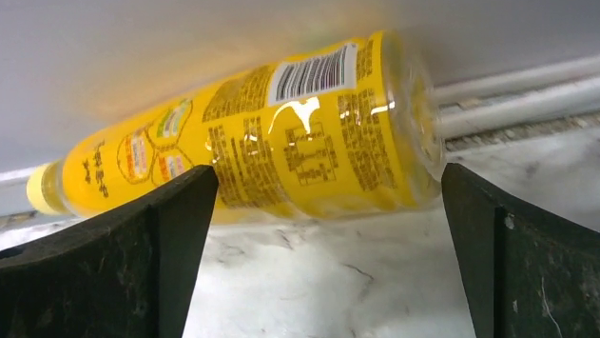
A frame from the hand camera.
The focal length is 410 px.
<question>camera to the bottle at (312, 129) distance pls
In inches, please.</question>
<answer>5.0 in</answer>
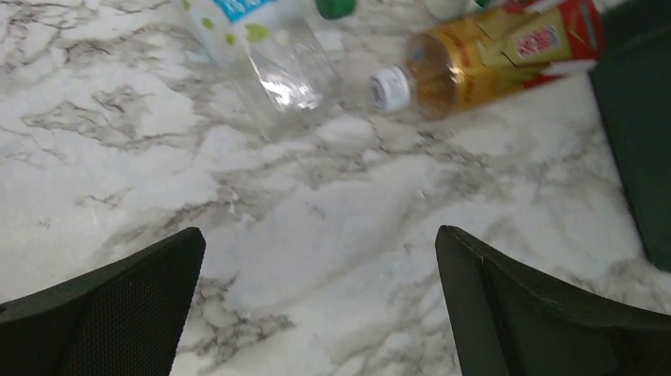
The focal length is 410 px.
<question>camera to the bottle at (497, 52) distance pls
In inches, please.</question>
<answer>11.0 in</answer>
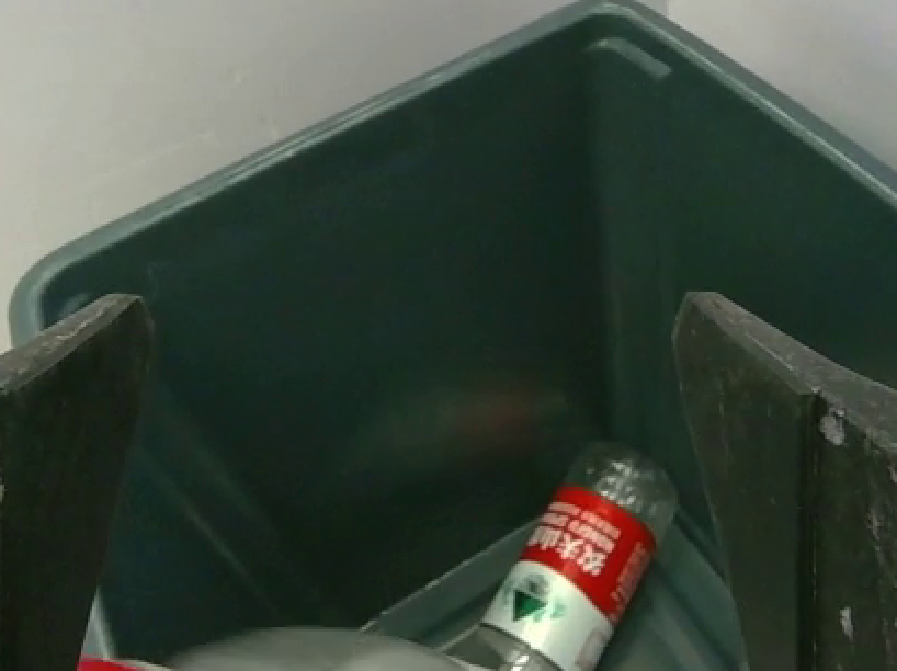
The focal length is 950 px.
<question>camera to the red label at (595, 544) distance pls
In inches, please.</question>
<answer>18.7 in</answer>
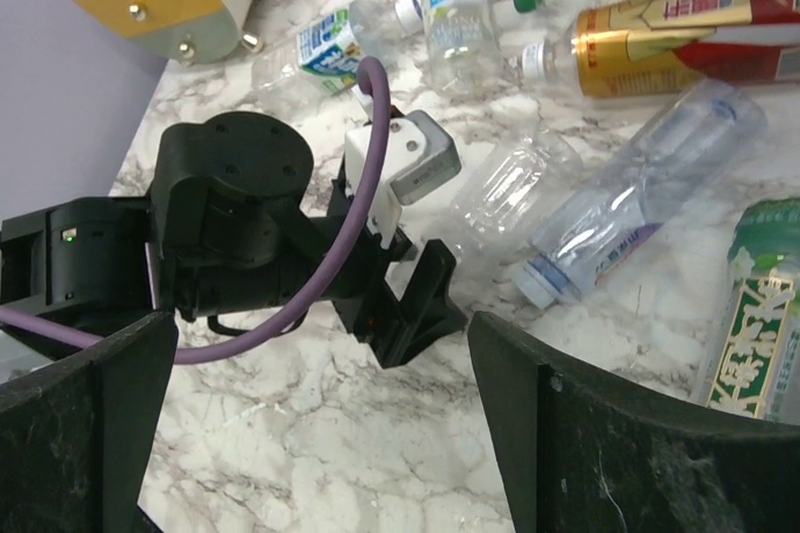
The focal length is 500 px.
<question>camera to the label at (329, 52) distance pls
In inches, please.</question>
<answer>20.3 in</answer>
